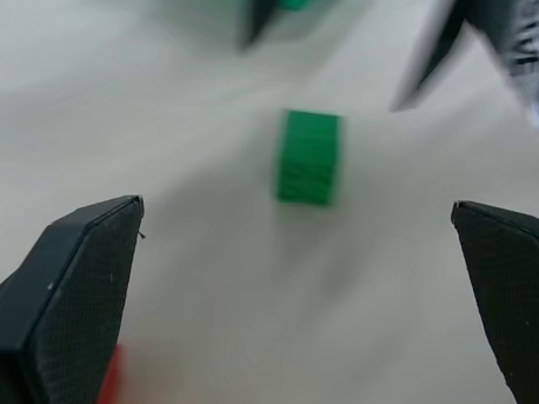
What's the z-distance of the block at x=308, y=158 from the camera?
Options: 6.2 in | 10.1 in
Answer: 10.1 in
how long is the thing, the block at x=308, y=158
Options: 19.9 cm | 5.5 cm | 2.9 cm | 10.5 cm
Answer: 5.5 cm
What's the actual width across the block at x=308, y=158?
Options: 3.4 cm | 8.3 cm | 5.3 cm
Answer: 3.4 cm
